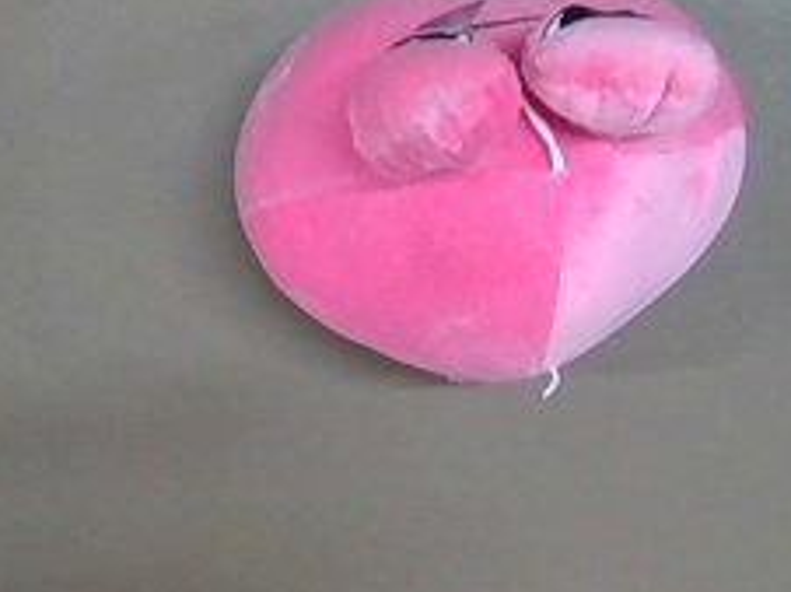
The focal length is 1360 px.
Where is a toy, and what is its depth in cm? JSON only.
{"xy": [491, 152], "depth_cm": 43.0}
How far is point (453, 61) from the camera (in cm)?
39.1
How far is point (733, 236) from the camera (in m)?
0.579
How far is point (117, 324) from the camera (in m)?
0.595
